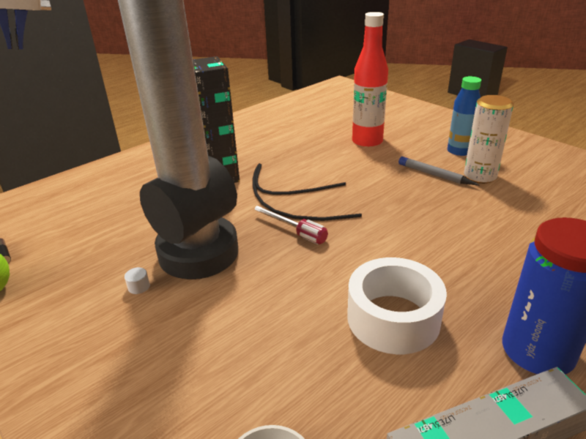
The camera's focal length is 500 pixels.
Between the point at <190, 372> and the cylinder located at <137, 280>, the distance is 15.0 centimeters.
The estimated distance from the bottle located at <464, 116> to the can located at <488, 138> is 10.5 centimeters.
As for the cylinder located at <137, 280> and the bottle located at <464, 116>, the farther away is the bottle.
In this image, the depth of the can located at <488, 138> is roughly 77.3 centimeters.
